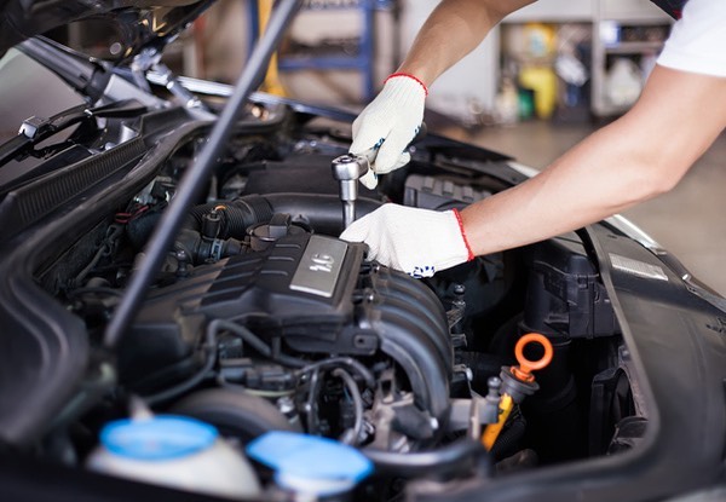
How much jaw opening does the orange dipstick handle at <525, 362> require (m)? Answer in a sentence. A gripper closing on the orange dipstick handle at <525, 362> needs an opening of about 0.044 meters.
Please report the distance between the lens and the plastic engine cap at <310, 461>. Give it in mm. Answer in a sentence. Looking through the camera, the plastic engine cap at <310, 461> is about 1336 millimeters away.
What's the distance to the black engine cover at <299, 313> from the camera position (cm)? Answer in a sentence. Along the camera's viewing axis, the black engine cover at <299, 313> is 154.9 centimeters out.
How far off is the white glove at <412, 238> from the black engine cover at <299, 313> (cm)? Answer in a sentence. Going straight from the black engine cover at <299, 313> to the white glove at <412, 238> covers 31.3 centimeters.
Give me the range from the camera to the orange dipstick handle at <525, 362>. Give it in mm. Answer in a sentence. The camera sees the orange dipstick handle at <525, 362> at a depth of 1690 millimeters.
